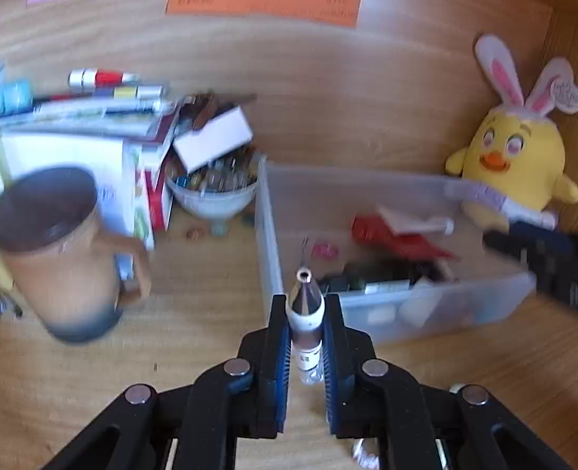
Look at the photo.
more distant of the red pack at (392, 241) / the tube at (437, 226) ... The tube.
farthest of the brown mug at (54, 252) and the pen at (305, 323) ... The brown mug.
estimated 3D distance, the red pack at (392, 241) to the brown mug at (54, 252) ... 27.8 centimetres.
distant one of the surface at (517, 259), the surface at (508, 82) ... The surface at (508, 82).
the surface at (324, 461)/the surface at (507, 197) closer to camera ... The surface at (324, 461).
